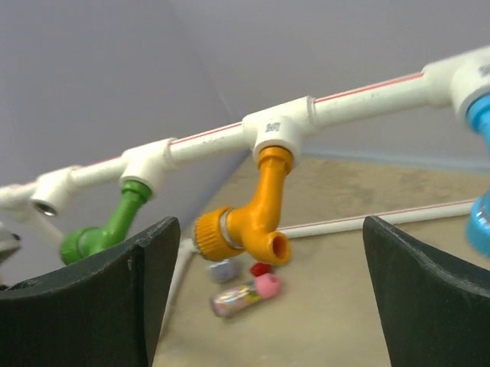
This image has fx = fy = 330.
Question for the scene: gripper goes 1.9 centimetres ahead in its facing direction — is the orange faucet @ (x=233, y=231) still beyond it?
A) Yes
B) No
A) Yes
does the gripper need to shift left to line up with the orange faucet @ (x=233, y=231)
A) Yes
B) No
A) Yes
